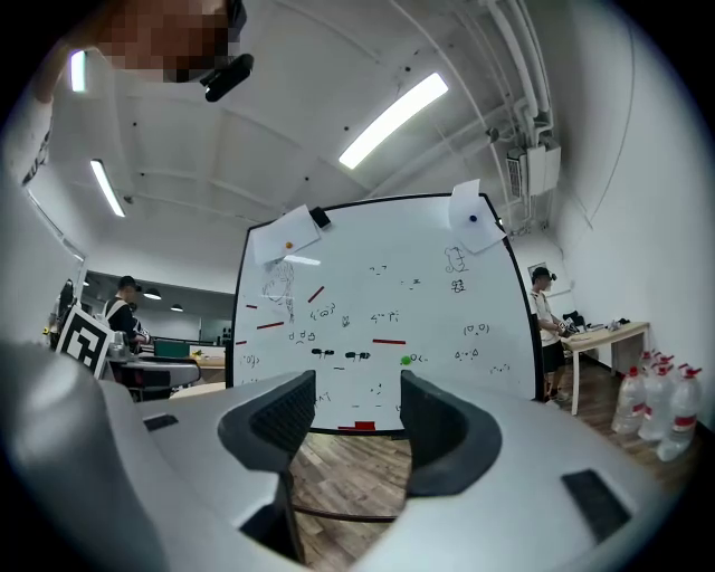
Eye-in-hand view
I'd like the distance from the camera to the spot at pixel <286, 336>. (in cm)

57.3 centimetres

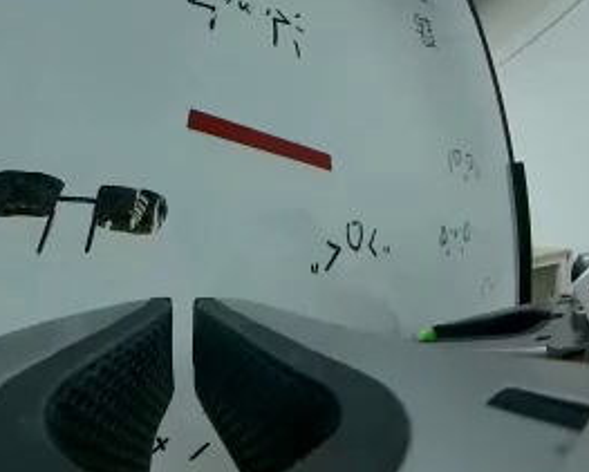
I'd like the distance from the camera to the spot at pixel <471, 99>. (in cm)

44.0 centimetres

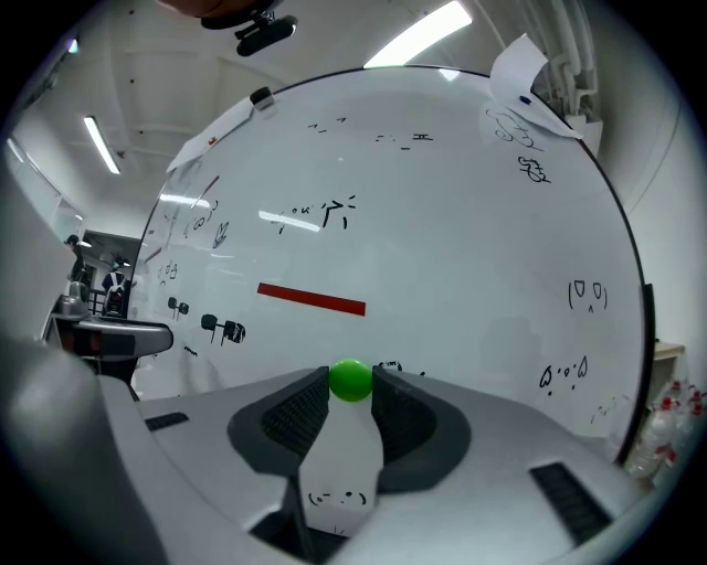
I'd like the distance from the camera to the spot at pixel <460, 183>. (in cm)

13.1 centimetres

